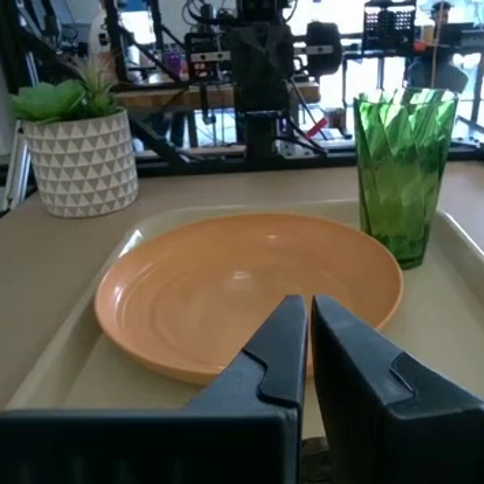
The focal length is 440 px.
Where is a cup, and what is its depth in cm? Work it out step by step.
Position in the image: (405, 116)
Edges: (406, 89), (406, 268)
Apparent size = 268 − 89 = 179 px
Real size ≈ 16.7 cm
Depth = focal length × real size ÷ apparent size = 440 × 16.7 ÷ 179 = 41.1 cm
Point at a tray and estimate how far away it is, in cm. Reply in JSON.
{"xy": [462, 323], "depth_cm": 35.1}
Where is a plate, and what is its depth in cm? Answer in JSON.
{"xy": [196, 286], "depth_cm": 41.3}
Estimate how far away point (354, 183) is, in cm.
68.0
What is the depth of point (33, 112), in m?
0.549
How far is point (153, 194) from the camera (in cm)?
67.0
